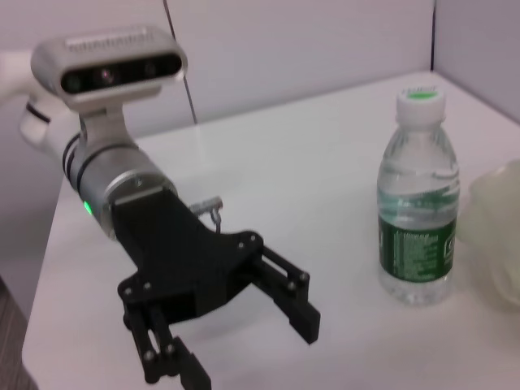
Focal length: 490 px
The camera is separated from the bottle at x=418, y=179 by 35.5cm.
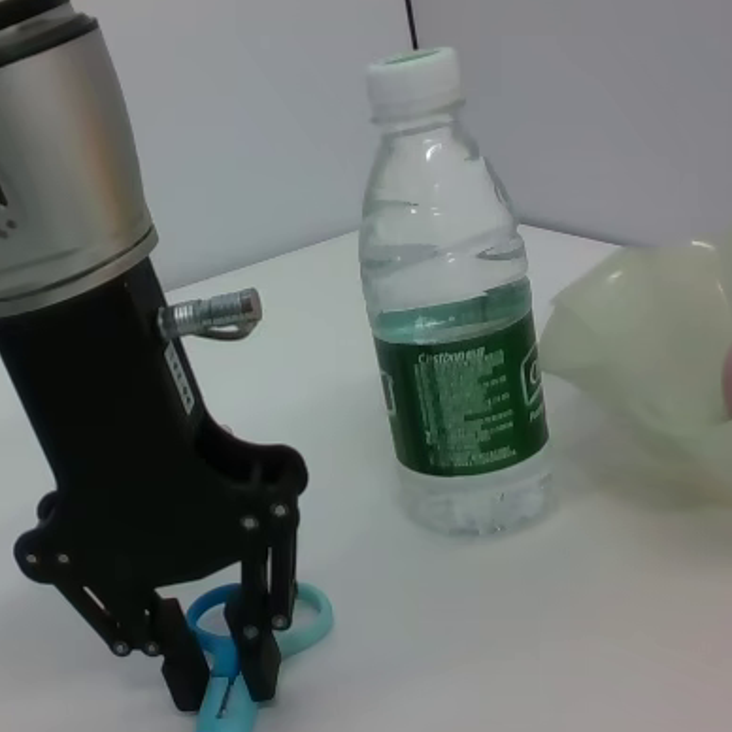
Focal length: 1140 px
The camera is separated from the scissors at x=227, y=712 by 36.2cm.
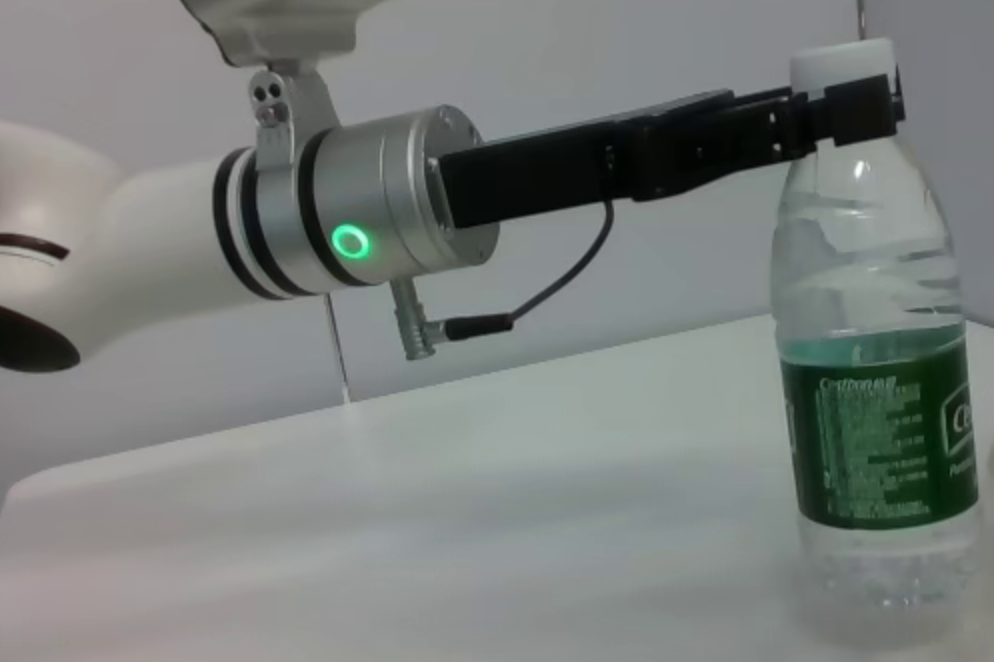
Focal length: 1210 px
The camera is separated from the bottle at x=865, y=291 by 38.9cm.
